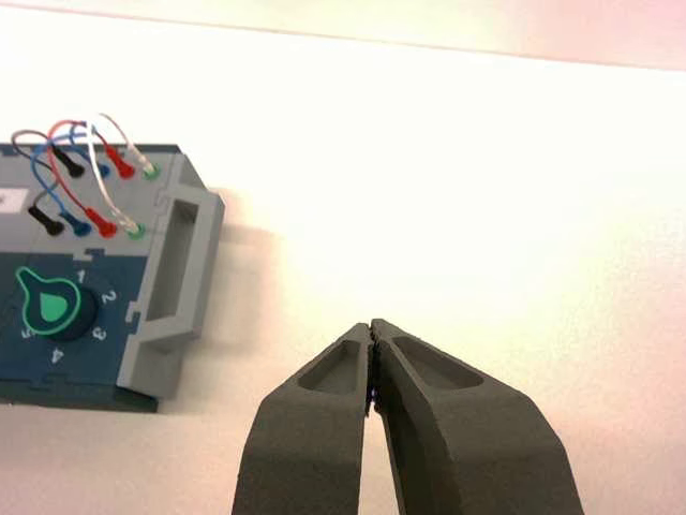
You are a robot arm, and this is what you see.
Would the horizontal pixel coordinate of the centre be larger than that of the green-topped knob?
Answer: Yes
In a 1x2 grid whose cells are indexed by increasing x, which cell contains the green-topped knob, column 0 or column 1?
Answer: Column 0
